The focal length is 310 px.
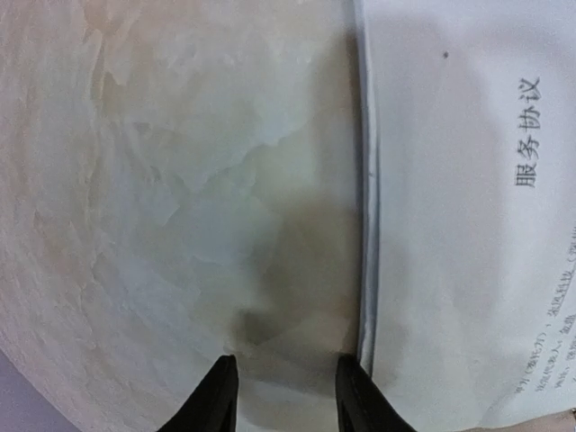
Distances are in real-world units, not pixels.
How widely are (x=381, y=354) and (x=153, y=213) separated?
0.085 metres

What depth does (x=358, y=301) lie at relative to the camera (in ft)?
0.273

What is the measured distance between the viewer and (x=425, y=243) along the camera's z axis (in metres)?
0.072

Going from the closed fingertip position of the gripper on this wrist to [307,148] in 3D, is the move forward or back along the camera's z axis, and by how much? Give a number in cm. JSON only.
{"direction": "back", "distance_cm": 2.0}

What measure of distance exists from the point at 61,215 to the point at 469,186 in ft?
0.476

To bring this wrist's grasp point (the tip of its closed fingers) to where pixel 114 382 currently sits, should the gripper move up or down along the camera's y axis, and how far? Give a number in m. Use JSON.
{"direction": "down", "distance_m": 0.049}

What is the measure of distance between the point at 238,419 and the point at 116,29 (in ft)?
0.542

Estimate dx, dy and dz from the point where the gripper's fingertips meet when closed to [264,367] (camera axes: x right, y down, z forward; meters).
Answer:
(-0.008, 0.004, 0.010)

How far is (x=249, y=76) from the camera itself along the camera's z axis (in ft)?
0.229

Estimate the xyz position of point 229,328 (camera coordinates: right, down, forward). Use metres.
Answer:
(-0.019, 0.040, 0.100)

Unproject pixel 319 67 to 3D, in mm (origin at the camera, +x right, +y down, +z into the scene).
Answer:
(8, -33, 65)

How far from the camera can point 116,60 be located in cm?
7.7

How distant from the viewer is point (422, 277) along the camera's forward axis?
0.245 feet

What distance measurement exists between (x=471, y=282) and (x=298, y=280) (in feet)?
0.159

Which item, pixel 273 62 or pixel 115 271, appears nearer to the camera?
pixel 273 62

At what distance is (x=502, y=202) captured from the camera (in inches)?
2.44

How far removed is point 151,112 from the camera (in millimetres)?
80

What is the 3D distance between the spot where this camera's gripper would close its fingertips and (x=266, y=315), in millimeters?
21

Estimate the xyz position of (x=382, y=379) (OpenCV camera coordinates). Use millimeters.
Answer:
(33, 57, 90)

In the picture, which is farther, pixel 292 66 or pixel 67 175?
pixel 67 175

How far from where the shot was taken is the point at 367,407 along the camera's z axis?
0.205 ft

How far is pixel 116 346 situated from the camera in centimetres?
12.8

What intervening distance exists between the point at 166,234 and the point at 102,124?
0.043 meters

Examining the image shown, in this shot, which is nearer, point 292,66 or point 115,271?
point 292,66

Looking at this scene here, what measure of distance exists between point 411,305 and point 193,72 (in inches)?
3.42
